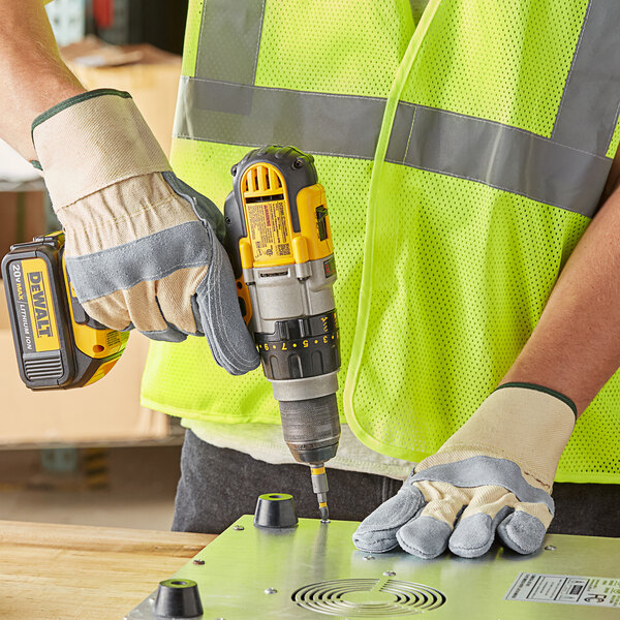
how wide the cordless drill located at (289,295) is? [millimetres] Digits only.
66
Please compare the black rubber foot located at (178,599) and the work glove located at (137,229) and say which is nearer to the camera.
black rubber foot
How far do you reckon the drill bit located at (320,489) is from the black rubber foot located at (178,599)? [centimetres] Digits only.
22.1
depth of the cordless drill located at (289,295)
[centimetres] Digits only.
95.4
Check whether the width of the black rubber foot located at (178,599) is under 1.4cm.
nope
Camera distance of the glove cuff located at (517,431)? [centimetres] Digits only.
98.3
